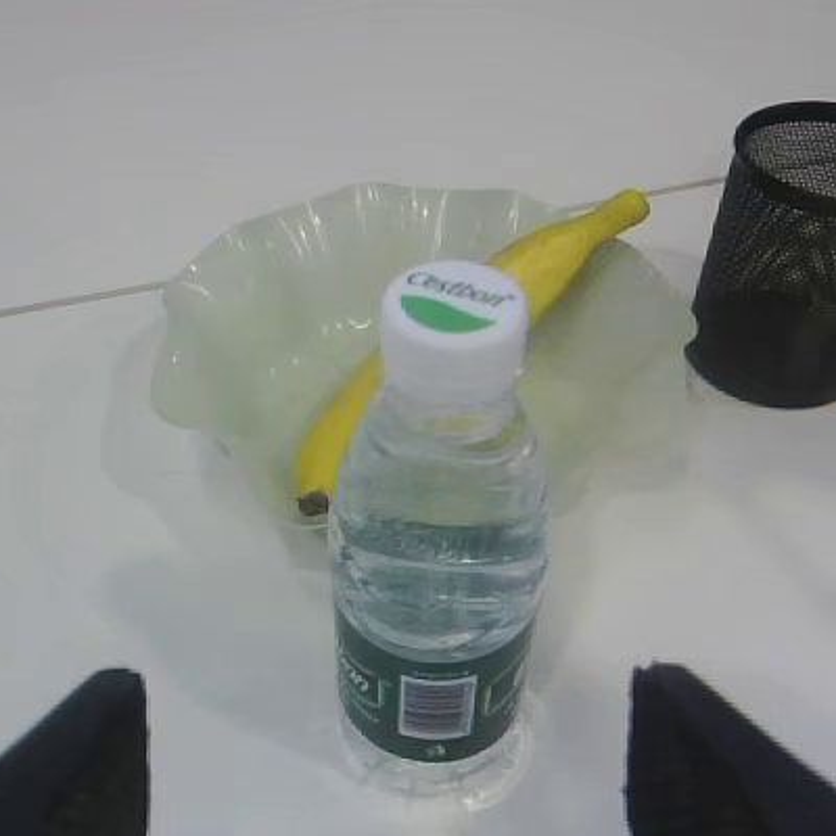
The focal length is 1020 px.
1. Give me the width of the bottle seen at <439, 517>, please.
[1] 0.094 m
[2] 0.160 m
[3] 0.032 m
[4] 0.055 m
4
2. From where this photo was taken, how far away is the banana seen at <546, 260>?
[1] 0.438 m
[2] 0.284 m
1
